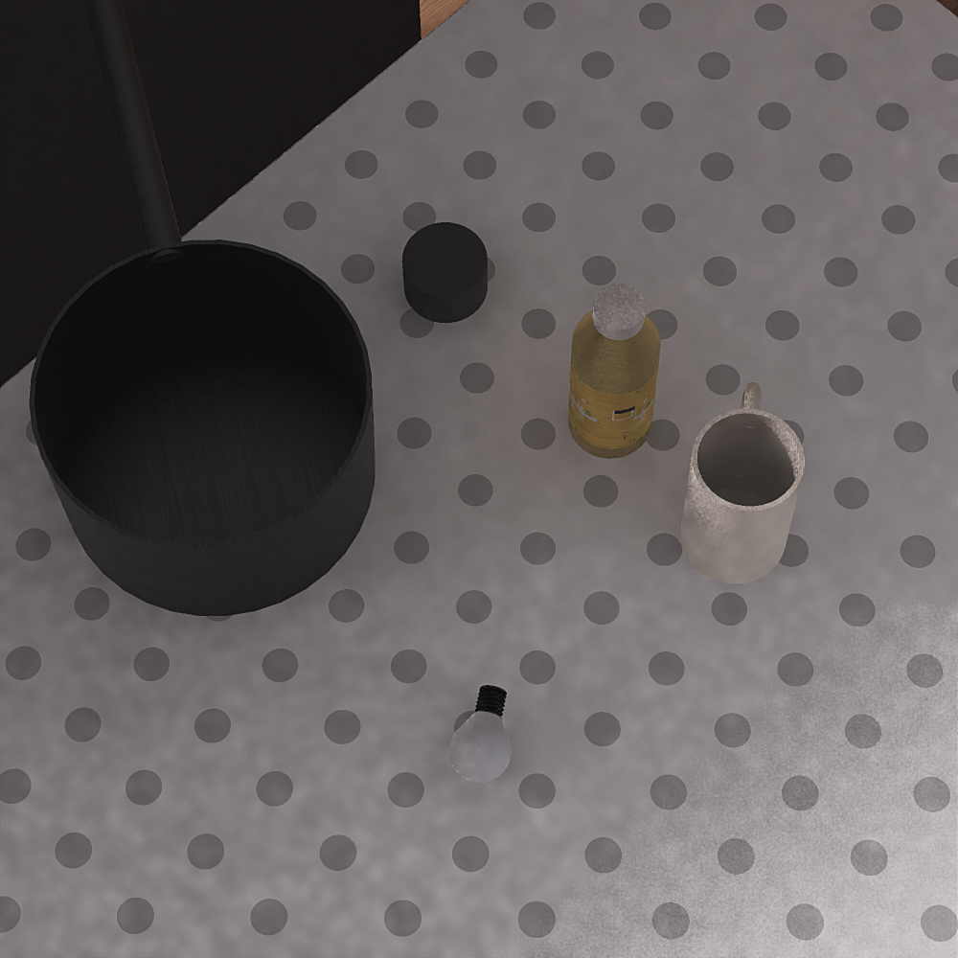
The estimated depth of the bottle at (613, 374) from the camera is 1.60 m.
A straight line from the point at (643, 581) to the mug at (742, 475) would be 0.09 m long.
In camera coordinates, the mug at (742, 475) has a depth of 1.67 m.
Seen from the camera, the bulb at (483, 739) lies at a depth of 1.58 m.
The pot at (201, 400) is at a depth of 1.71 m.
Measured from the camera, the point at (643, 581) is 1.66 m away.
